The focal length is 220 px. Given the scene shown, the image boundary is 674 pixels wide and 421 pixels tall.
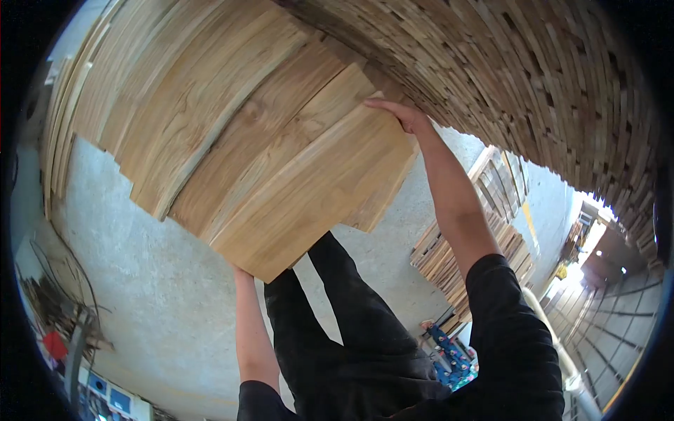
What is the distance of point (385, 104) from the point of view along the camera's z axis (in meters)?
0.39

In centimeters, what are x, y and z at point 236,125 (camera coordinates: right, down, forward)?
(-20.0, -17.0, 35.6)

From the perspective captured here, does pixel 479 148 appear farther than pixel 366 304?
Yes

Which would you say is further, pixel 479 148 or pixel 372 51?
pixel 479 148

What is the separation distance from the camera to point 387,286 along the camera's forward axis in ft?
4.70

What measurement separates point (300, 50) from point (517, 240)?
108.4cm

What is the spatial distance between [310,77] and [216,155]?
242mm

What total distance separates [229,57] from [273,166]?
0.786 ft

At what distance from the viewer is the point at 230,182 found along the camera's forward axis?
399mm

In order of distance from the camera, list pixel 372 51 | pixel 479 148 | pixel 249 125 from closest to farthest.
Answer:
pixel 249 125 < pixel 372 51 < pixel 479 148

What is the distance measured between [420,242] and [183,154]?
50.65 inches

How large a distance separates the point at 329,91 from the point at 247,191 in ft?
0.85

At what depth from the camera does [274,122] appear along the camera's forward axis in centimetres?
37.7

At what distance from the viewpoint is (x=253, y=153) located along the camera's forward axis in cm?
39.4

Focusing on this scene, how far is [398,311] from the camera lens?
68.50 inches

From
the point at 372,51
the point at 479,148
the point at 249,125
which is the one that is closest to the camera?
the point at 249,125

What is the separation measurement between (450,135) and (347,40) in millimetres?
861

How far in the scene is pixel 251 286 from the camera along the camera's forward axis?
464 mm

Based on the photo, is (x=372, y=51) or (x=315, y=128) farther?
(x=372, y=51)

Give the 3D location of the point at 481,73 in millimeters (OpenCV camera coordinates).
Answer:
(247, -247, 257)

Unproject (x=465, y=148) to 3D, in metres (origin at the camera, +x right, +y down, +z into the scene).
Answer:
(0.756, -0.399, 1.111)

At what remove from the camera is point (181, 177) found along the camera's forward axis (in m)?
0.34

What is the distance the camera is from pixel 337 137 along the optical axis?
41.0 cm
